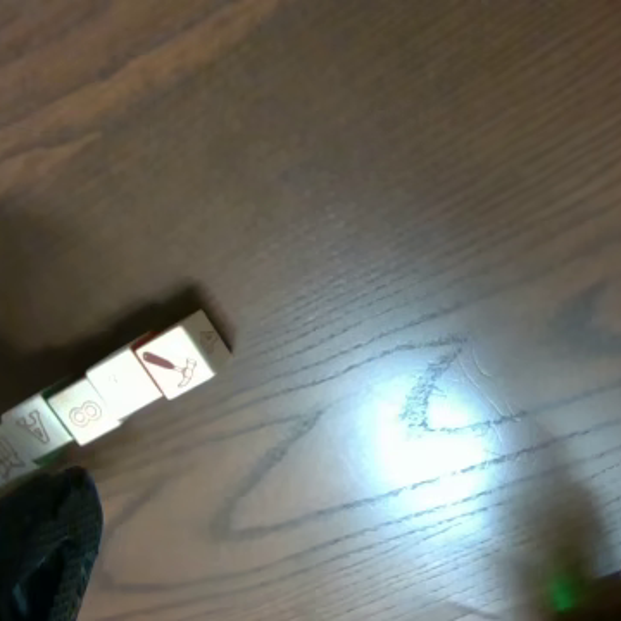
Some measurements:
left or right to line up w/ the block at (78, 404)?
left
How far forward, along the gripper's axis, is the block at (78, 404) from the tips of the jaws?
~168 millimetres
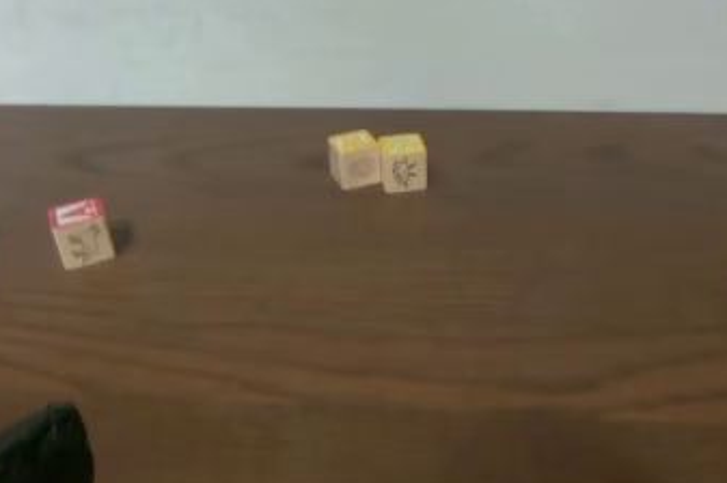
left or right to line up w/ the block at (74, 218)?
left
How far forward, along the gripper's axis, is the block at (74, 218) from the tips of the jaws?
~296 millimetres
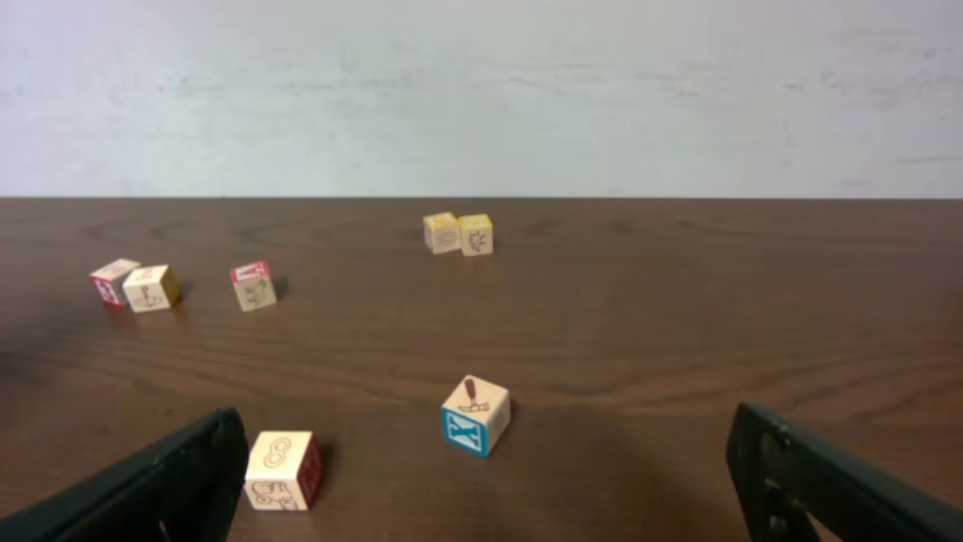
How far forward, along the gripper's axis, is the block at (476, 408) from the tips of the jaws?
~151 millimetres
